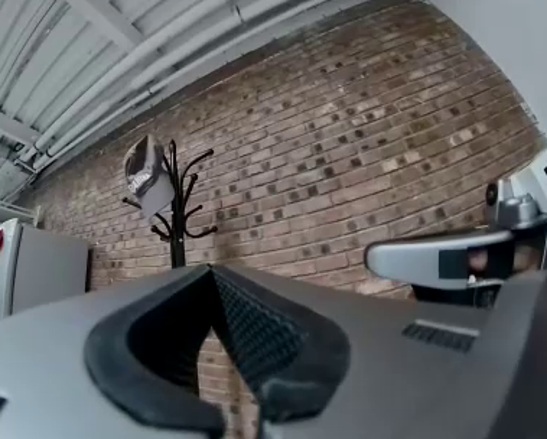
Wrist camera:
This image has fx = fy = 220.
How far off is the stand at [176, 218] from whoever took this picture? 0.707 m
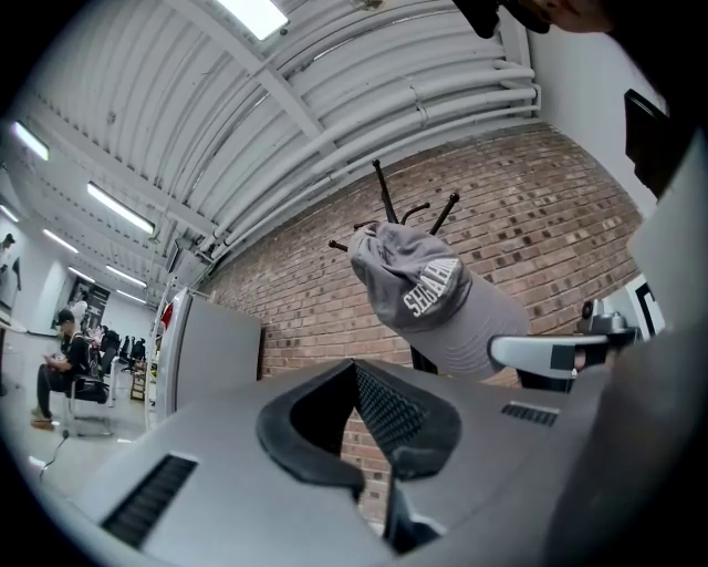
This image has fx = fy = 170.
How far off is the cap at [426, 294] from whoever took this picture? 0.156 m
